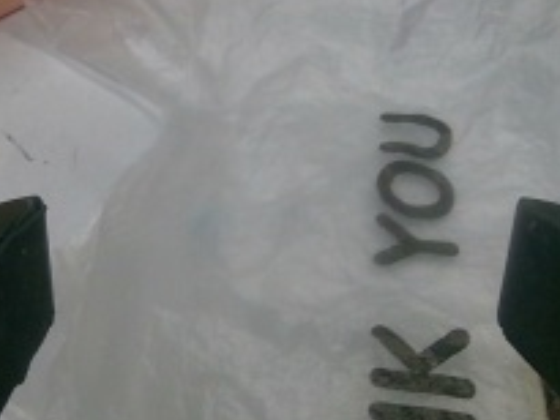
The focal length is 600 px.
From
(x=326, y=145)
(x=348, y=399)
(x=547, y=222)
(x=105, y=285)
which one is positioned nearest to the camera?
(x=547, y=222)

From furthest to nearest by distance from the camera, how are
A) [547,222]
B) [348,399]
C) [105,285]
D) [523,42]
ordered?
[523,42]
[105,285]
[348,399]
[547,222]

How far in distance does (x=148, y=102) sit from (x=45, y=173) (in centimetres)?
5.4

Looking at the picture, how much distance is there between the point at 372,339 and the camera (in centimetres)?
17.8

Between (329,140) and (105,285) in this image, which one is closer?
(105,285)

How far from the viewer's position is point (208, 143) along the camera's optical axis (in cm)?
23.4

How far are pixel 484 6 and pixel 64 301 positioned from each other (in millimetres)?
230

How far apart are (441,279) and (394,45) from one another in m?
0.125

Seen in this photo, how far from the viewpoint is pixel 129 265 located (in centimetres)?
19.5

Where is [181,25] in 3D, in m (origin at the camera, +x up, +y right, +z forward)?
(0.090, -0.048, 0.286)

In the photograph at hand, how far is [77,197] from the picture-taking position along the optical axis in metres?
0.215

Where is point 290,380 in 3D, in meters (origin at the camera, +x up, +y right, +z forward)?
(-0.049, 0.003, 0.170)

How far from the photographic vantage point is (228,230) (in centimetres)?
20.5

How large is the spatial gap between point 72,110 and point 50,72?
3.1cm

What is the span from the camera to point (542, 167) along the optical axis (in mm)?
223

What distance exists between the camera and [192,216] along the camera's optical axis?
0.209m

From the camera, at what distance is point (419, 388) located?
0.553 feet

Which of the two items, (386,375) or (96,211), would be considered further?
(96,211)

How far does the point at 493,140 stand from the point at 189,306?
0.131 m

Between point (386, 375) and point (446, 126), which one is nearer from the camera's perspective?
point (386, 375)

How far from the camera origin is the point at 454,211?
211mm

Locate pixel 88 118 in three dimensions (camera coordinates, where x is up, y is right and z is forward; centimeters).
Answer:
(3.9, -8.1, 24.6)

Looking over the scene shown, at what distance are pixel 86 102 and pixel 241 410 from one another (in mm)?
154
